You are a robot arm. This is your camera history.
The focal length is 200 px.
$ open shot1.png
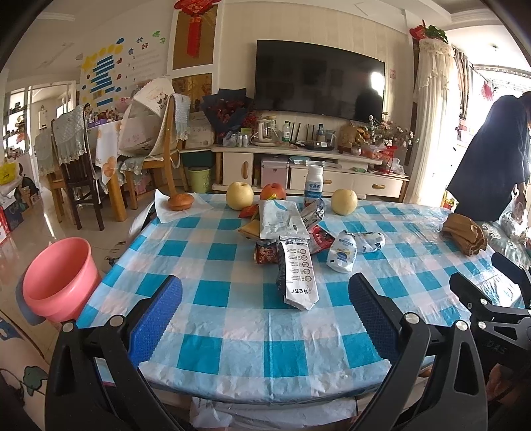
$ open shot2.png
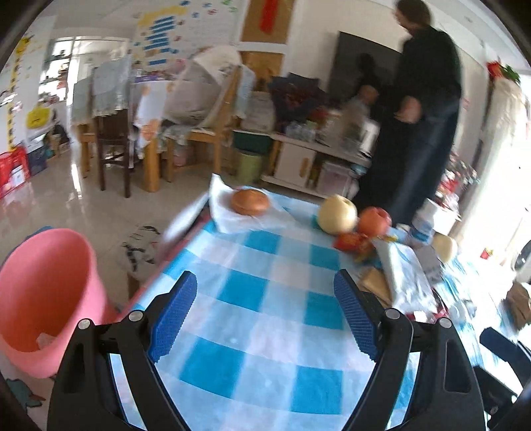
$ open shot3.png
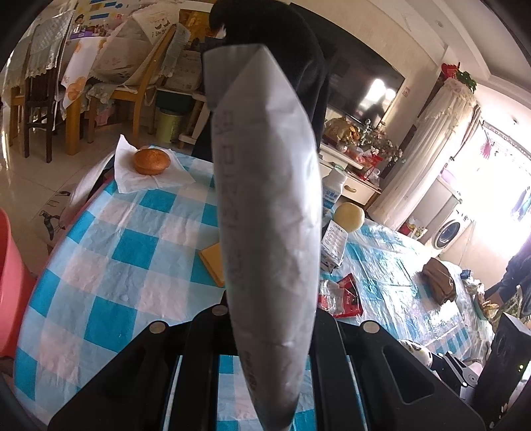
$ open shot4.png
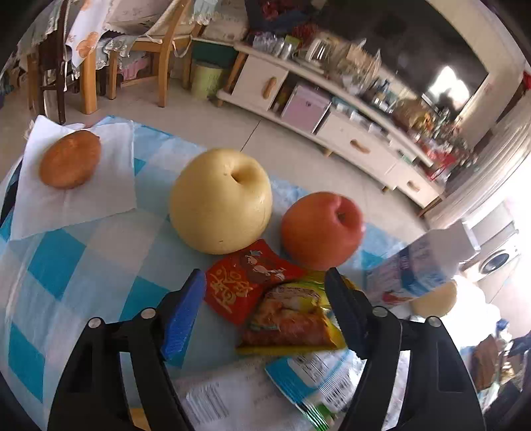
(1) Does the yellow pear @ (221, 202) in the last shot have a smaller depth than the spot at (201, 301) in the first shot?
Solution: Yes
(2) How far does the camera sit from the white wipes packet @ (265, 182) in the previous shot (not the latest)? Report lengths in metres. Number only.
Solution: 0.042
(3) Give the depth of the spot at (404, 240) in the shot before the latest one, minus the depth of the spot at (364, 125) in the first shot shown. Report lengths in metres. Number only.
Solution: -0.936
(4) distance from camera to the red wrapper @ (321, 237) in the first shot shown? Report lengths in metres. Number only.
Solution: 0.440
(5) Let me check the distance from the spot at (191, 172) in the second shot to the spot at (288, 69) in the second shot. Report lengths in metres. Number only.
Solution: 1.161
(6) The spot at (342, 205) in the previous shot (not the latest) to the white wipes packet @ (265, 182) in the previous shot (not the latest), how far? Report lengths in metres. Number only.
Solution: 0.501
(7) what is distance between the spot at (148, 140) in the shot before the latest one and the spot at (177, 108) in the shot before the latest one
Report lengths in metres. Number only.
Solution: 0.318
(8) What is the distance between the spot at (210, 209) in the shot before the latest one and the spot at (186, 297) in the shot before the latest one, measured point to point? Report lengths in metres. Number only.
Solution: 0.172
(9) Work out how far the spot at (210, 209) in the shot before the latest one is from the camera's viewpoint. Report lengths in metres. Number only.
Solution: 0.345
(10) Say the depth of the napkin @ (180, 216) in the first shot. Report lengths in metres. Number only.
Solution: 0.519
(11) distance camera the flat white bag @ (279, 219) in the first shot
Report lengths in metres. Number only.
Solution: 0.431
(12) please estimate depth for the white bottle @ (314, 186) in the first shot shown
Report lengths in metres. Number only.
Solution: 0.539
